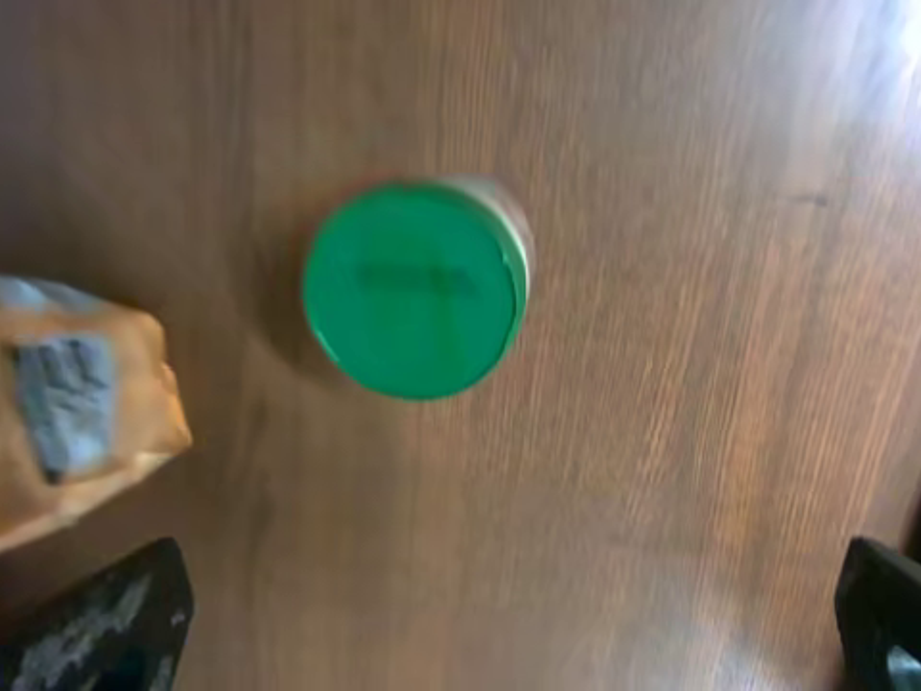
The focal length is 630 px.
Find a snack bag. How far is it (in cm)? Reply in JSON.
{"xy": [47, 402], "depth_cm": 23.2}
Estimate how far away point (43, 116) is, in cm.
26.1
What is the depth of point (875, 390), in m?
0.273
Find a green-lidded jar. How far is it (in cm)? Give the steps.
Location: (421, 256)
Endpoints: (304, 287), (528, 287)
Apparent span = 528 − 304 = 224 px
Physical span ≈ 6.8 cm
Distance from the camera = focal length × physical span / apparent span = 630 × 6.8 / 224 = 19.1 cm
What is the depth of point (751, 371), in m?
0.274
